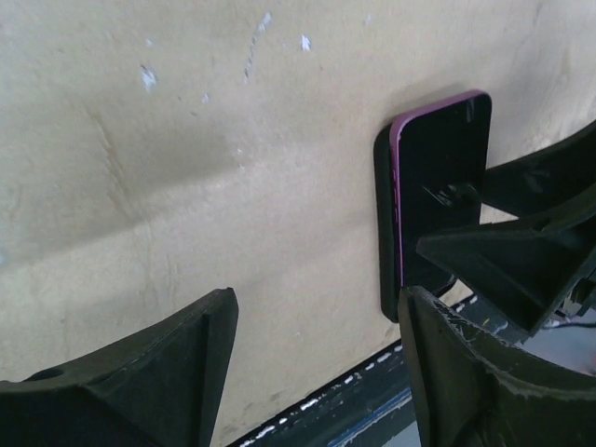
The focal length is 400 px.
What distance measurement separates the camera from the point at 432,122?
0.735 feet

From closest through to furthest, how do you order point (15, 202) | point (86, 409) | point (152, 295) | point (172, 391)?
1. point (86, 409)
2. point (172, 391)
3. point (15, 202)
4. point (152, 295)

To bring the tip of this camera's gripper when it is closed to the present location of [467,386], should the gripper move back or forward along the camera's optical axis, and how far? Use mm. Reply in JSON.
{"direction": "back", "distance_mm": 74}

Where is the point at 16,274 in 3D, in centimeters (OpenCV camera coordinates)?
(-10.6, 1.9, 16.2)

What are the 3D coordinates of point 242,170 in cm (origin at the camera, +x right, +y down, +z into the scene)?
(-2.6, -2.5, 19.3)

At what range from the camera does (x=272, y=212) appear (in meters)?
0.210

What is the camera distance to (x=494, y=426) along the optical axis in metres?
0.061

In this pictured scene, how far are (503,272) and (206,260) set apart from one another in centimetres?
15.2

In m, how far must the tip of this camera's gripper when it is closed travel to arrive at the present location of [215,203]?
0.073

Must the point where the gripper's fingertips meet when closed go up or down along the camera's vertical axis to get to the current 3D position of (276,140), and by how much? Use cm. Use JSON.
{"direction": "up", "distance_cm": 6.6}

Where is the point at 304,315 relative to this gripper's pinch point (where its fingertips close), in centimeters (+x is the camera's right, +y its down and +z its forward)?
(-0.4, 3.1, 10.4)

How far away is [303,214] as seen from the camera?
221 millimetres

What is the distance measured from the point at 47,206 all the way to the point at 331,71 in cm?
13.4

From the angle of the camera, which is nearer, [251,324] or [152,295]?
[152,295]

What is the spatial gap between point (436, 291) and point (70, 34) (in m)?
0.267

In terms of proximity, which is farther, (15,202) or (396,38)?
(396,38)

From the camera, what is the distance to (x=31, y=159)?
0.492 ft

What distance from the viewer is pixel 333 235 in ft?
0.784

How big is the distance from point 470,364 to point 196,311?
75 mm

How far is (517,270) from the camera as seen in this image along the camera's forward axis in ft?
0.630

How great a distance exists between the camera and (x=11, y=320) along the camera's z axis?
6.60 inches

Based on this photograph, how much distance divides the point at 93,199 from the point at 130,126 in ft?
0.106

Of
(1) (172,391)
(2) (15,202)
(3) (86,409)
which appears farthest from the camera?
(2) (15,202)

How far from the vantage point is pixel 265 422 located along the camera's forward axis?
274 millimetres

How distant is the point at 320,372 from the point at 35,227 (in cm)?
20.0

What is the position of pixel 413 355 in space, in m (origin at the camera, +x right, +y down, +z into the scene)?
(0.037, 0.042, 0.125)
